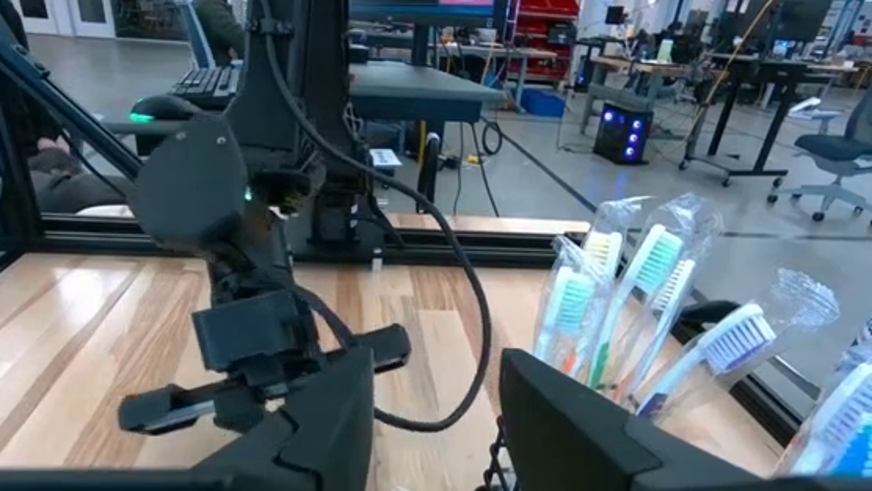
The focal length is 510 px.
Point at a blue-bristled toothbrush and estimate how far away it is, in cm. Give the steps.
Pixel: (571, 295)
Opposite edges: (543, 316), (583, 324)
Apparent size = sqrt((583 - 543)^2 + (324 - 316)^2) = 41 px
True size: about 1.7 cm
Distance from the camera = focal length * true size / apparent size = 510 * 1.7 / 41 = 21.1 cm
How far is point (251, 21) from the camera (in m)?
0.351
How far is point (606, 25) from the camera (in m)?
4.888
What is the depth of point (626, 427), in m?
0.069
